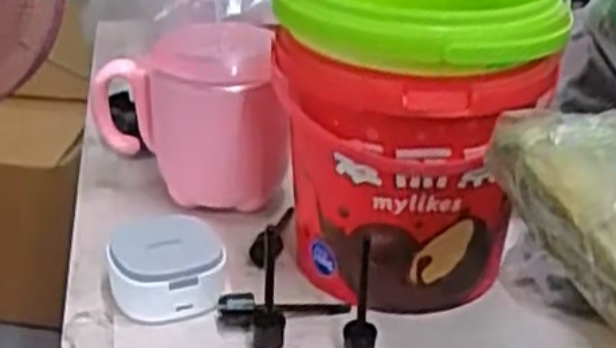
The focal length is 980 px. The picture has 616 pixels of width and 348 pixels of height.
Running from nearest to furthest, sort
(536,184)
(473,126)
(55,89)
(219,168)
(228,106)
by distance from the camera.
(536,184) < (473,126) < (228,106) < (219,168) < (55,89)

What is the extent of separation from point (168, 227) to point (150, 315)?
1.75 inches

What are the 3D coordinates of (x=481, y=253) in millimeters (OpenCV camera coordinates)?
(84, 38, 470)

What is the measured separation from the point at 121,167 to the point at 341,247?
7.26 inches

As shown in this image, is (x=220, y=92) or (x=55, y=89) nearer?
(x=220, y=92)

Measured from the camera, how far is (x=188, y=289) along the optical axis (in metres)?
0.462

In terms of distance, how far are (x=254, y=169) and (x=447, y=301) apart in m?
0.157

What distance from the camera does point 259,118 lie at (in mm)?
533

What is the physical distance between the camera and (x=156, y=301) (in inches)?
18.25

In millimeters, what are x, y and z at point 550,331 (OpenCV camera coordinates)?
(119, 77, 478)

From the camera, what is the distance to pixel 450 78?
407mm

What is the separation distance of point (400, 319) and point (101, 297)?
5.80 inches

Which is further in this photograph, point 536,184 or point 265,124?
point 265,124

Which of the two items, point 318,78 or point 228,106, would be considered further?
point 228,106

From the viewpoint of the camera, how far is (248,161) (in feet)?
1.882

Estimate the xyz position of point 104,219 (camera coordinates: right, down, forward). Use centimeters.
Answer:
(-11.0, 2.5, 53.1)

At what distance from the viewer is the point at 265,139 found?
552 millimetres

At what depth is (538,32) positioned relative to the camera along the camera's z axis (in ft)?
1.364

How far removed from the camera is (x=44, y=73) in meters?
1.643

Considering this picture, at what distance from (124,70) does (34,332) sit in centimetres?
123.0

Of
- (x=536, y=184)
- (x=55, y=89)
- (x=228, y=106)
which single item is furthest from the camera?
(x=55, y=89)

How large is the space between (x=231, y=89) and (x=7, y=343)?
1.326 m

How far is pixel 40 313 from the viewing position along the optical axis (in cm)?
165.9
